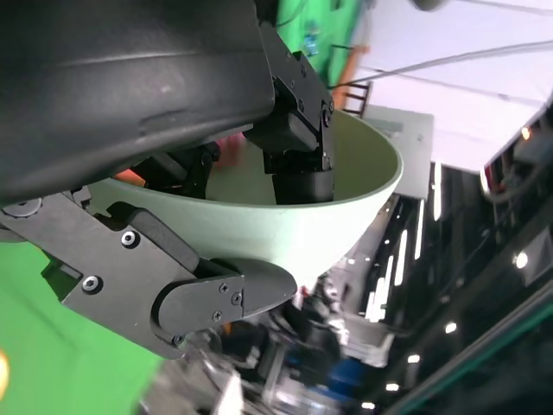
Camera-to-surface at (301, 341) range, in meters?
Approximately 1.94 meters

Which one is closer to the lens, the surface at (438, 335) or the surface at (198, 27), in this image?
The surface at (198, 27)

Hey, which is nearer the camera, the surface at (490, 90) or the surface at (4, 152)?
The surface at (4, 152)

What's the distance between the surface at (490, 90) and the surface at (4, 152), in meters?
Approximately 1.92 meters

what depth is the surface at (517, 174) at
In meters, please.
Approximately 3.43 meters

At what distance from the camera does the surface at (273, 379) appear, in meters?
Approximately 3.20 meters

